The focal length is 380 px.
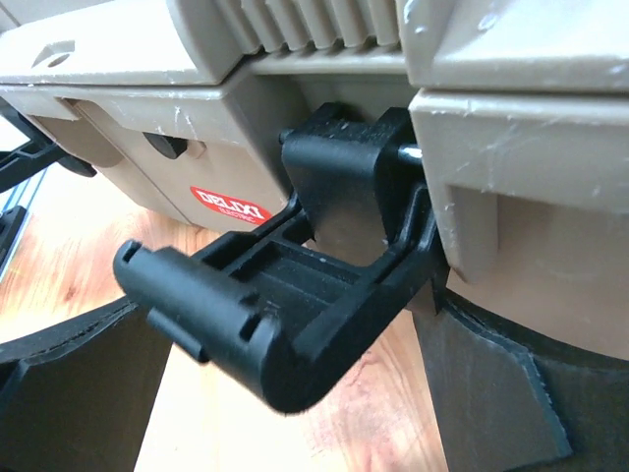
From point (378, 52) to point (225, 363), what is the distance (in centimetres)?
6.9

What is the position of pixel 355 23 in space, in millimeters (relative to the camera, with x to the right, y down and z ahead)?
(9, -43, 77)

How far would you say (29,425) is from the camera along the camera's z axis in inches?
2.76

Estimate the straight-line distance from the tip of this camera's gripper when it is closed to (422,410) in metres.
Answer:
0.101

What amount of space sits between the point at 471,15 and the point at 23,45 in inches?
7.89

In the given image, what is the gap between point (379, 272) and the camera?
9.0cm

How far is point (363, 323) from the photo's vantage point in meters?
0.082

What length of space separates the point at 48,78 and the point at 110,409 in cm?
12.7

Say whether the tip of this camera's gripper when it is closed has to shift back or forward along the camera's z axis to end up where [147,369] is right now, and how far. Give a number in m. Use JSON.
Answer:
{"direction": "back", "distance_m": 0.030}

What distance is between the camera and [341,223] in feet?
0.357

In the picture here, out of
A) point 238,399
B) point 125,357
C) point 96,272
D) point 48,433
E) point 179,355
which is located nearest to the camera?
point 48,433

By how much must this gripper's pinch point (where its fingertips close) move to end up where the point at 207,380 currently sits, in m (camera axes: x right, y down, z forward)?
(-0.061, 0.075, 0.097)

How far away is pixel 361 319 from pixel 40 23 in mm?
202

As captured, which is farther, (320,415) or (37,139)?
(37,139)

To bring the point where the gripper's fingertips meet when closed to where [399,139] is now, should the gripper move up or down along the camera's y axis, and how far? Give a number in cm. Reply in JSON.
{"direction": "up", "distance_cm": 4.2}

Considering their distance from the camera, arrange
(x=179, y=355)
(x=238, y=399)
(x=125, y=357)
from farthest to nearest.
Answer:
(x=179, y=355) → (x=238, y=399) → (x=125, y=357)

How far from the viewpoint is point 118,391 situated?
102mm

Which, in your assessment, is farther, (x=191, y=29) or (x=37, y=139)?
(x=37, y=139)

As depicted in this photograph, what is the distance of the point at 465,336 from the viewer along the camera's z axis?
97 mm

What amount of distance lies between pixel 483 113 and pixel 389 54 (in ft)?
0.082

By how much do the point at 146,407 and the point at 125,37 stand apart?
119 mm

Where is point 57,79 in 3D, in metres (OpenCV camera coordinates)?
(-0.096, -0.058, 0.143)

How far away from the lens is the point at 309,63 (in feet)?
0.288

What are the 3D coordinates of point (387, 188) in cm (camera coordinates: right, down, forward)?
(1.8, -1.1, 9.3)

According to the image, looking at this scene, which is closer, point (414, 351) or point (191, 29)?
point (191, 29)

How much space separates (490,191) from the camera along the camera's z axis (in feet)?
0.245

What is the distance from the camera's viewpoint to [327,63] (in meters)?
0.085
